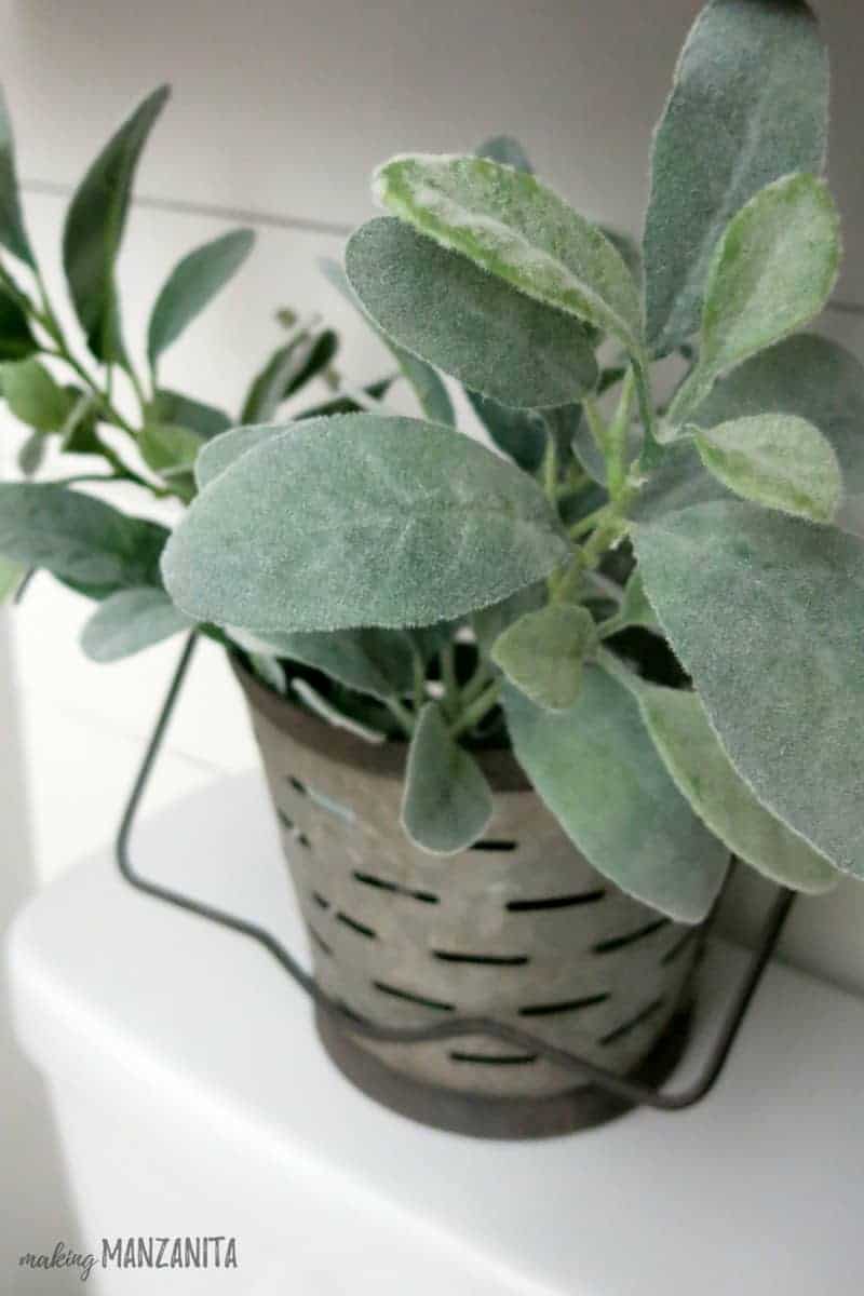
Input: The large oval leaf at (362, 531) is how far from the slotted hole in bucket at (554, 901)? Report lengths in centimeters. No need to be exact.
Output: 18 cm.
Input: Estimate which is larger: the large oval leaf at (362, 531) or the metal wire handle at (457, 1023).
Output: The metal wire handle.
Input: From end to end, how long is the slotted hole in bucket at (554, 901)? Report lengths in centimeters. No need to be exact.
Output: 3 cm.
